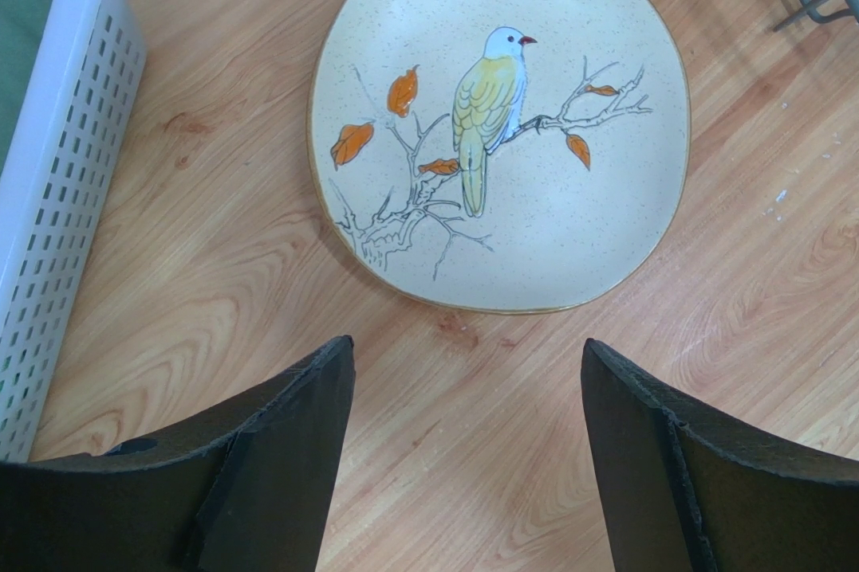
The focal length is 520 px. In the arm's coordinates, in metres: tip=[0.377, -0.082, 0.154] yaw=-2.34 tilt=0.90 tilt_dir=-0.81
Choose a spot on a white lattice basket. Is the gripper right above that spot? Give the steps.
White lattice basket: at (4, 295)
Where the gripper would land: (455, 330)
Gap right in the picture ≈ -0.155 m
Gap up in the picture ≈ 0.015 m
Picture right, in the arm's axes = (cos(yaw), sin(yaw)) = (cos(-2.34), sin(-2.34)) = (-0.696, -0.718)
Picture up, in the arm's axes = (-sin(yaw), cos(yaw)) = (0.718, -0.696)
Move = gap right * picture right + gap up * picture up = -0.155 * (-0.696, -0.718) + 0.015 * (0.718, -0.696) = (0.119, 0.101) m
Target = tip + move = (0.377, -0.082) + (0.119, 0.101) = (0.496, 0.019) m
Length of the move = sqrt(0.119^2 + 0.101^2) = 0.156 m
Lined up (within 0.02 m)? 0.156 >= 0.02, so no
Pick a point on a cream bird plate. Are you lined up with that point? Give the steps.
Cream bird plate: at (500, 111)
Where the gripper would land: (455, 330)
Gap right in the picture ≈ 0.022 m
Gap up in the picture ≈ 0.119 m
Picture right, in the arm's axes = (cos(yaw), sin(yaw)) = (cos(-2.34), sin(-2.34)) = (-0.696, -0.718)
Picture up, in the arm's axes = (-sin(yaw), cos(yaw)) = (0.718, -0.696)
Move = gap right * picture right + gap up * picture up = 0.022 * (-0.696, -0.718) + 0.119 * (0.718, -0.696) = (0.070, -0.099) m
Target = tip + move = (0.377, -0.082) + (0.070, -0.099) = (0.447, -0.181) m
Length of the move = sqrt(0.070^2 + (-0.099)^2) = 0.121 m
Lined up (within 0.02 m)? 0.121 >= 0.02, so no
